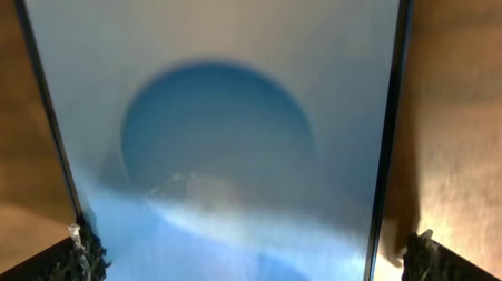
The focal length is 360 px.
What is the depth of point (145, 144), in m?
0.089
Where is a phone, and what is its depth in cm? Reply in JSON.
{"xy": [215, 36], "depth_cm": 7.7}
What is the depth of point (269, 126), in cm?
8.5
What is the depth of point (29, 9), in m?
0.077
